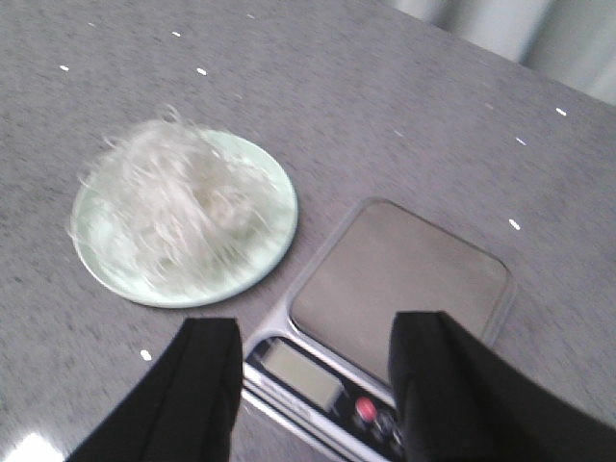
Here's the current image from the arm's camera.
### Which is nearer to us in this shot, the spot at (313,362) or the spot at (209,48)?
The spot at (313,362)

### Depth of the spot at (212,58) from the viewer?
21.7 inches

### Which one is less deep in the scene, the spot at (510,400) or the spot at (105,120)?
The spot at (510,400)

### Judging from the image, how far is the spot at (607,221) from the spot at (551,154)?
3.6 inches

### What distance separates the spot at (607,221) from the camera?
18.4 inches

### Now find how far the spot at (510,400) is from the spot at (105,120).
19.1 inches

